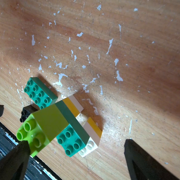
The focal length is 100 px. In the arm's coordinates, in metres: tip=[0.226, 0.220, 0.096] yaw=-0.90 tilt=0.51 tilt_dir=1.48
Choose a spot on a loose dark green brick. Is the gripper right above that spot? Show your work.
Loose dark green brick: at (39, 93)
Where the gripper would land: (96, 113)
Offset right in the image ≈ -0.102 m
Offset up in the image ≈ 0.029 m
Image right, in the arm's axes = (cos(yaw), sin(yaw)) = (cos(-0.90), sin(-0.90)) = (0.622, -0.783)
Image up, in the arm's axes = (-sin(yaw), cos(yaw)) = (0.783, 0.622)
Move = offset right × image right + offset up × image up = -0.102 × (0.622, -0.783) + 0.029 × (0.783, 0.622) = (-0.041, 0.098) m
New position = tip + move = (0.226, 0.220) + (-0.041, 0.098) = (0.185, 0.318) m
Length of the move = √((-0.041)² + 0.098²) = 0.106 m
Lined up (within 0.02 m)? 0.106 ≥ 0.02, so no
